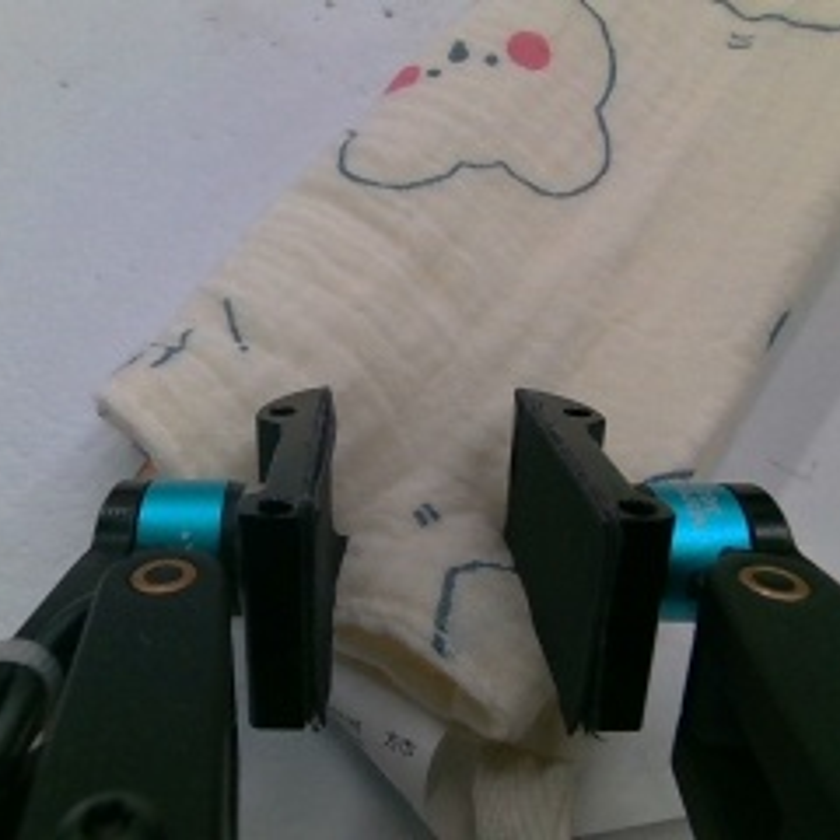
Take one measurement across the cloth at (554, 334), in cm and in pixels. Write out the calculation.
Actual size ≈ 7.7 cm
Endpoints: (281, 201), (730, 421)
Size in the image = √((730 − 281)² + (421 − 201)²) = 500 px
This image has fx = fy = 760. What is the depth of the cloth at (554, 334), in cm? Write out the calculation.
Depth = focal length × actual size / size in the image = 760 × 7.7 / 500 = 11.7 cm
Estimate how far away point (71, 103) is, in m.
0.164
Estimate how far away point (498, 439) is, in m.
0.105
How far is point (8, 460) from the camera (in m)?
0.123
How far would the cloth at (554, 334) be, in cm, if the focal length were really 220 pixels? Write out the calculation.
Depth = focal length × actual size / size in the image = 220 × 7.7 / 500 = 3.4 cm
